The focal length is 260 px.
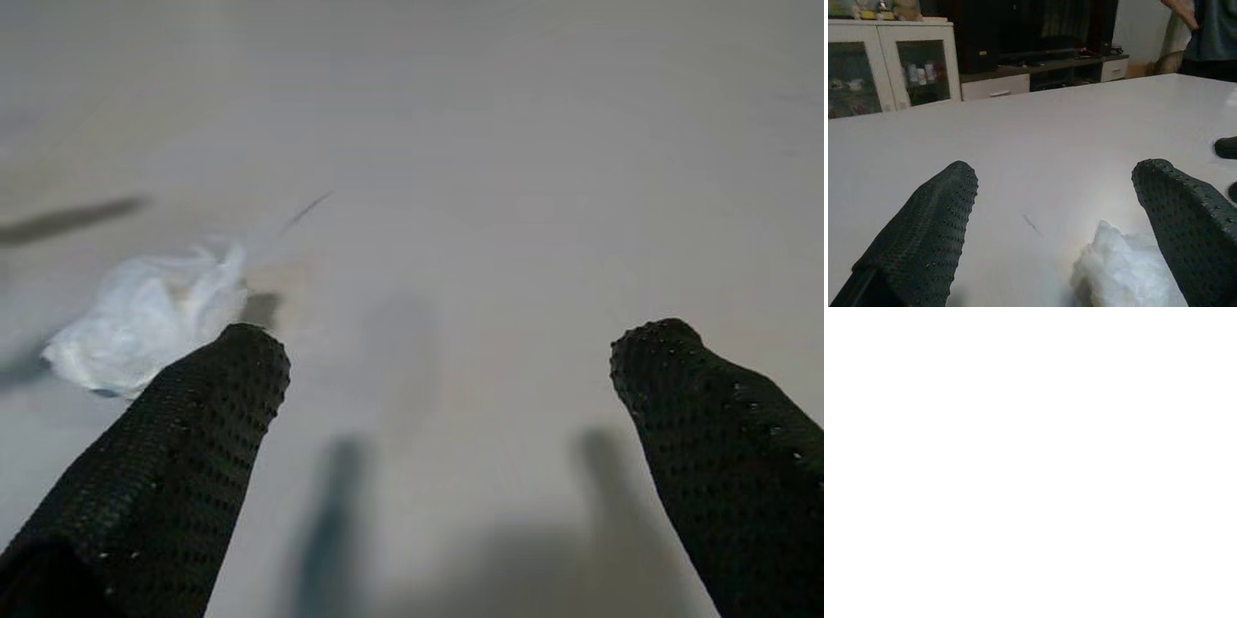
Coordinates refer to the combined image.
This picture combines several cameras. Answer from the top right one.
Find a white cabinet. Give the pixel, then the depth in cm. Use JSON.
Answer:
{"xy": [892, 58], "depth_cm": 96.6}

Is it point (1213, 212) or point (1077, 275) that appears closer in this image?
point (1213, 212)

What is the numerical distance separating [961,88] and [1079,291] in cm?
115.6

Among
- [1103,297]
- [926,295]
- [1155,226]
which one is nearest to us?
[926,295]

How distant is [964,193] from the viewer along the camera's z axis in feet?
0.29

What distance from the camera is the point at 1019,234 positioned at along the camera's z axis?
21.9 centimetres

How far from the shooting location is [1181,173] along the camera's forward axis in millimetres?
81

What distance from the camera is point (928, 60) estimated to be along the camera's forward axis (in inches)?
42.39

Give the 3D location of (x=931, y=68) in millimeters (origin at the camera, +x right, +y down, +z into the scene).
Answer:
(-440, -357, 1103)

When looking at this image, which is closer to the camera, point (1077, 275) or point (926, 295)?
point (926, 295)

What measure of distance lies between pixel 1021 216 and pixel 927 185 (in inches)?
6.68

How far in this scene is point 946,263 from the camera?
0.07 meters

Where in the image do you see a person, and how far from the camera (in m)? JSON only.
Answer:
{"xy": [1198, 35], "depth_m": 1.111}

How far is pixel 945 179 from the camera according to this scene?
0.08m

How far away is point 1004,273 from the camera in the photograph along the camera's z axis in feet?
0.61

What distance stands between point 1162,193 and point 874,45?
3.619 ft

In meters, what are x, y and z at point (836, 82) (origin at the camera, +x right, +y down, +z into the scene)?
(-0.686, -0.243, 0.894)

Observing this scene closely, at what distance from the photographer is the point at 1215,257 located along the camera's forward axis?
0.06 metres
